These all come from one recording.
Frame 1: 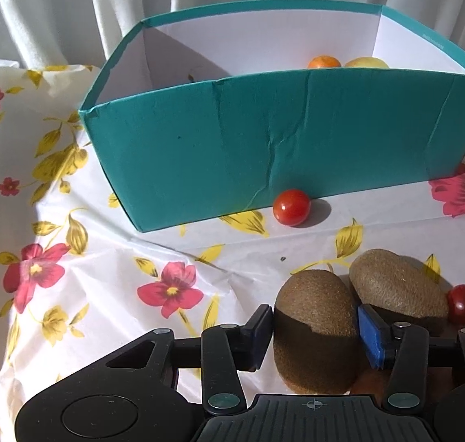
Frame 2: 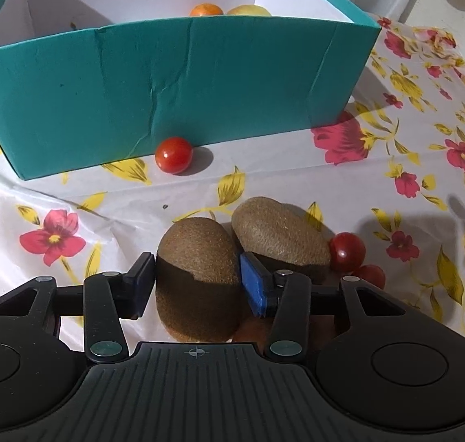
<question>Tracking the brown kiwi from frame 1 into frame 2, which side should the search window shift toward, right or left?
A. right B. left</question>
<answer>B</answer>
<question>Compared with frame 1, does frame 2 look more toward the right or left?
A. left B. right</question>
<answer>B</answer>
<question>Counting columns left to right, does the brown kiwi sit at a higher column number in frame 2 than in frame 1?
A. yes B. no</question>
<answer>B</answer>
